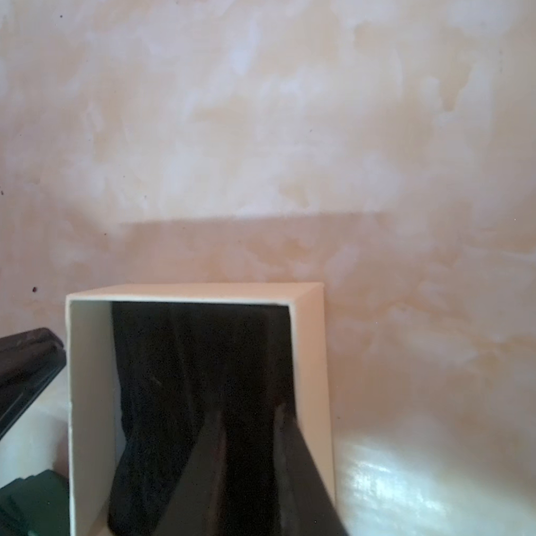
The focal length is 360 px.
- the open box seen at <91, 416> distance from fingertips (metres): 0.067
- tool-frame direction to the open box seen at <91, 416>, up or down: down
